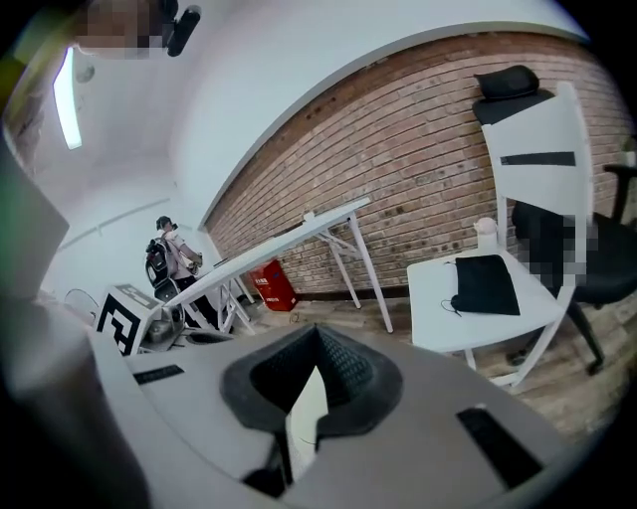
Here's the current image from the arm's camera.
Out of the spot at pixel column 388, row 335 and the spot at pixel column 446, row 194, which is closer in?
spot at pixel column 446, row 194
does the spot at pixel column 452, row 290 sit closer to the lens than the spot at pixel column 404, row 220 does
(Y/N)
Y
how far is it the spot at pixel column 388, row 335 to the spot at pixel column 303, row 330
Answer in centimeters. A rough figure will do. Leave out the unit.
89
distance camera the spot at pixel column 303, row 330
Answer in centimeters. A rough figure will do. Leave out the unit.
10
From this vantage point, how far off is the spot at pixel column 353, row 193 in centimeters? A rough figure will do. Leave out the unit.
86
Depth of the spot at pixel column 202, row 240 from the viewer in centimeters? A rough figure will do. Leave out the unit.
208
